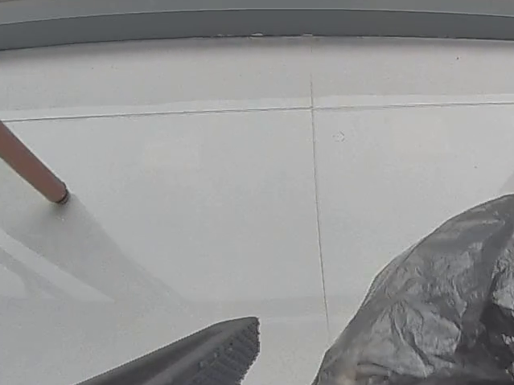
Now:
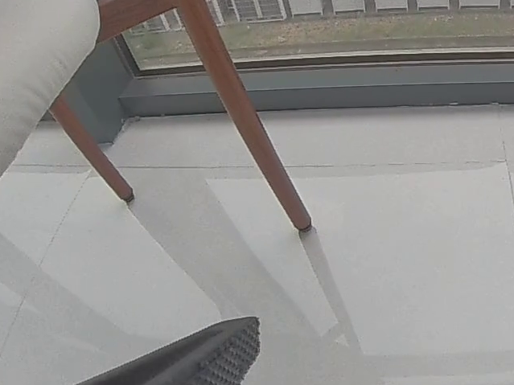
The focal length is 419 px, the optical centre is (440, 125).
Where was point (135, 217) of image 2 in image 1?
out of view
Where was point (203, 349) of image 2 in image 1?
on the gripper
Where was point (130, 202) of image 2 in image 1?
out of view
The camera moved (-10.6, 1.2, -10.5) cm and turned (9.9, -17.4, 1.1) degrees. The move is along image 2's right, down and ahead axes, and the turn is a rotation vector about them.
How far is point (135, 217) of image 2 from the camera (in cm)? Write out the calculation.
Same point in image 1: out of view, so can't triangulate
Estimated depth ≈ 56.2 cm
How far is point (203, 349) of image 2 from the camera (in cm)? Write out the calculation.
Same point in image 1: it moves with the camera, so can't triangulate
Estimated depth ≈ 7.5 cm
